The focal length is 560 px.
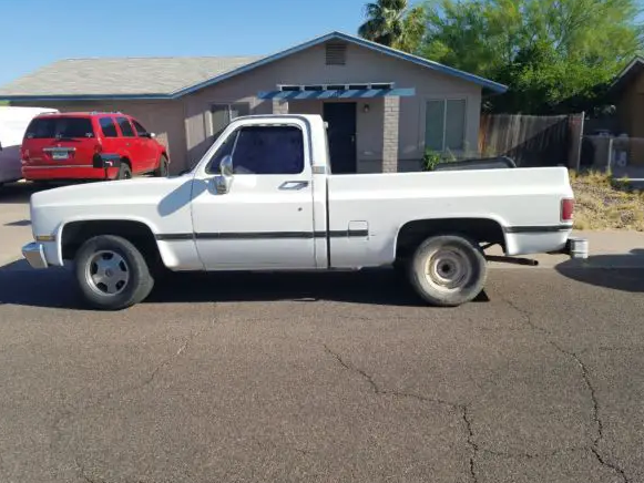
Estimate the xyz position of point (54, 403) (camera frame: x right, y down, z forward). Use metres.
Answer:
(-1.85, 1.13, 3.90)

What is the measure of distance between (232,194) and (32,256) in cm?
220

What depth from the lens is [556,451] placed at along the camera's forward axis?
3164 mm

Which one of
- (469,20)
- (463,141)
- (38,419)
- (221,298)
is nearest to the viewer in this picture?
(38,419)

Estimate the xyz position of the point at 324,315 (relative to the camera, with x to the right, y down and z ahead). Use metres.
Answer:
(0.02, 0.74, 5.63)

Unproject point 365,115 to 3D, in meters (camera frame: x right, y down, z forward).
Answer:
(1.32, -3.82, 17.00)

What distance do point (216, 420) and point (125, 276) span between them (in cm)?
277

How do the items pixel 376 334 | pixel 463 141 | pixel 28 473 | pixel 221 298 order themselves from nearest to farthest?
pixel 28 473, pixel 376 334, pixel 221 298, pixel 463 141

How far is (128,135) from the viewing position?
14145 millimetres

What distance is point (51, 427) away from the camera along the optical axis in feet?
11.8

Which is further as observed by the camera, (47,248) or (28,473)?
(47,248)

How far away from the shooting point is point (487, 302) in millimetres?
5907

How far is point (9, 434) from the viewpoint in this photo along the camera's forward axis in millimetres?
3516

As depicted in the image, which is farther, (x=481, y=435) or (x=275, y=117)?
(x=275, y=117)

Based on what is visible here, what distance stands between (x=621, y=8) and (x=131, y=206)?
31180 millimetres

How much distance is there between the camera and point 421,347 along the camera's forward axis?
471 cm

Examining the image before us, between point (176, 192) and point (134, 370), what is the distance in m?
1.92

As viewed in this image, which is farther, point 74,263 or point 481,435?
point 74,263

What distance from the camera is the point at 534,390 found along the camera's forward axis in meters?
3.90

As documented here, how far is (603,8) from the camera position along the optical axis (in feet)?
93.2

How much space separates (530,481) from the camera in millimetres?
2901

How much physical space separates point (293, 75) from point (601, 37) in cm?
1992

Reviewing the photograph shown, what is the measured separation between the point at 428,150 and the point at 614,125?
37.9 feet
